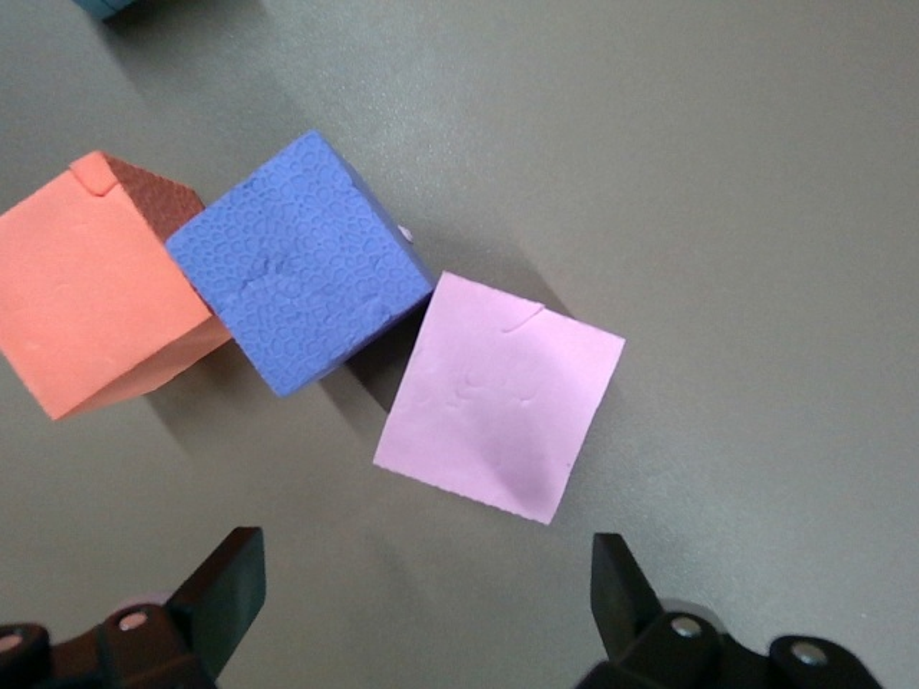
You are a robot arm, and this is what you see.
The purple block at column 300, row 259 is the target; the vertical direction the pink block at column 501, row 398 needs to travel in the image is up.
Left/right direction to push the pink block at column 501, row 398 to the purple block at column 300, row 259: left.
